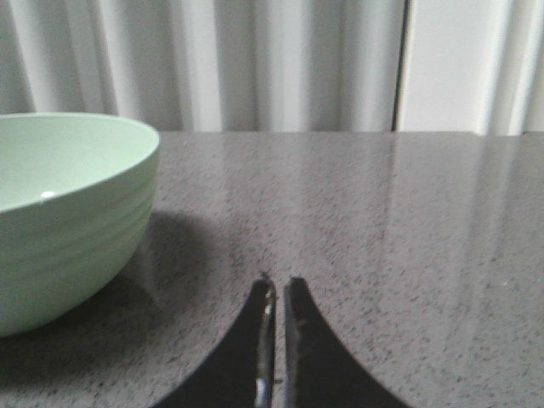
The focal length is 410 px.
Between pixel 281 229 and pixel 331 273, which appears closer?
pixel 331 273

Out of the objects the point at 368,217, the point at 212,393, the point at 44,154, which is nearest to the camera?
the point at 212,393

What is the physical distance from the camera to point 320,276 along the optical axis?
287mm

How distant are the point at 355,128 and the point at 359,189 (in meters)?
0.261

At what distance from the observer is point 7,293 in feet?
0.592

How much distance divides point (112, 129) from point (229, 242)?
0.123m

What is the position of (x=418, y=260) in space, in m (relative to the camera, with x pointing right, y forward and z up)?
(0.105, 0.306, -0.048)

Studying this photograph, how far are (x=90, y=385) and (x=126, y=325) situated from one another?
0.043 meters

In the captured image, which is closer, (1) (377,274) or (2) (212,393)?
(2) (212,393)

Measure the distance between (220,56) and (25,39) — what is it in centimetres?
29.9

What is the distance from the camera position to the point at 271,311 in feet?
0.308

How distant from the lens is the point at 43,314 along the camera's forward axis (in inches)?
8.11

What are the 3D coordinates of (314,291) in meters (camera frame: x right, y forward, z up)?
(0.025, 0.272, -0.063)

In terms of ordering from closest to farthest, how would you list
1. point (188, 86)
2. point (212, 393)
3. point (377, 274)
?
1. point (212, 393)
2. point (377, 274)
3. point (188, 86)

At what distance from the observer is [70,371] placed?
0.211 meters

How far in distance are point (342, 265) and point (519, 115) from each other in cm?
46.3

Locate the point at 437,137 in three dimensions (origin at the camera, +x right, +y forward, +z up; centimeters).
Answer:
(23.9, 61.8, 8.5)

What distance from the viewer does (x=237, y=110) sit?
2.192 feet

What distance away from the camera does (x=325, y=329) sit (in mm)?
85

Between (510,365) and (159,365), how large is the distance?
0.588 ft

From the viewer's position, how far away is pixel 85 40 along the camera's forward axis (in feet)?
2.115

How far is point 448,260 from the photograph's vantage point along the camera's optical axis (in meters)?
0.306
